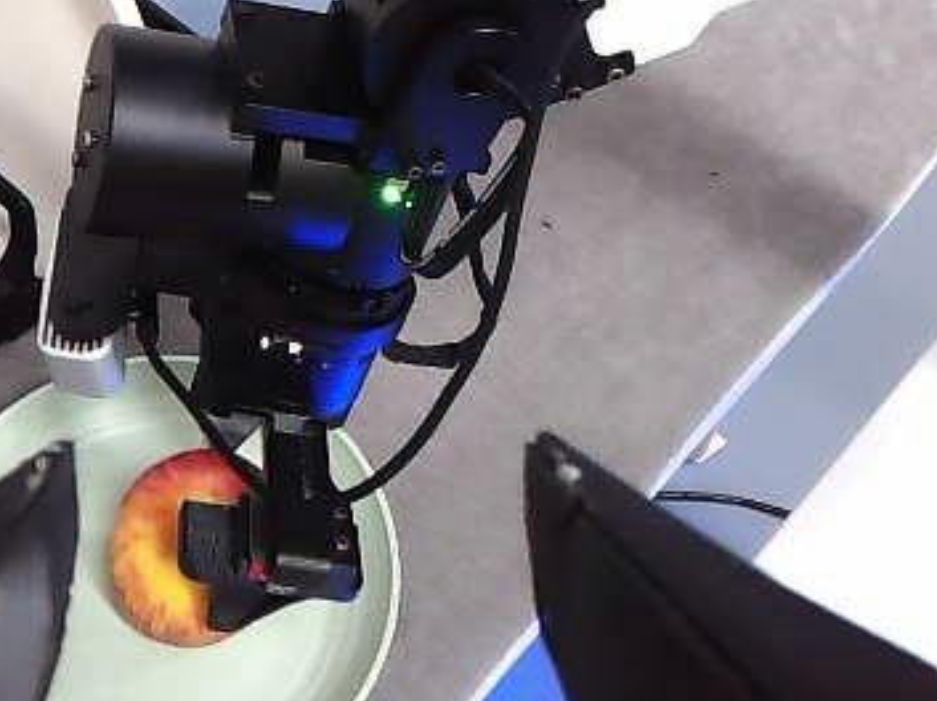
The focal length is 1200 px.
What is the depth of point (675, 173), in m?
0.694
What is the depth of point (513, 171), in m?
0.358
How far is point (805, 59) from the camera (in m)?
0.764
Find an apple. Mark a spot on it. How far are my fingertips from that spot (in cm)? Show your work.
Where the fingertips would meet: at (303, 479), depth ≈ 13.3 cm
Apple: at (157, 556), depth ≈ 46.5 cm
Forward = object depth - fingertip depth = 46.5 - 13.3 = 33.2 cm
Right of the fingertips ≈ -5.6 cm
Down from the fingertips ≈ 9.7 cm
Total distance = √(forward² + right² + down²) = √(33.2² + (-5.6)² + 9.7²) = 35.0 cm
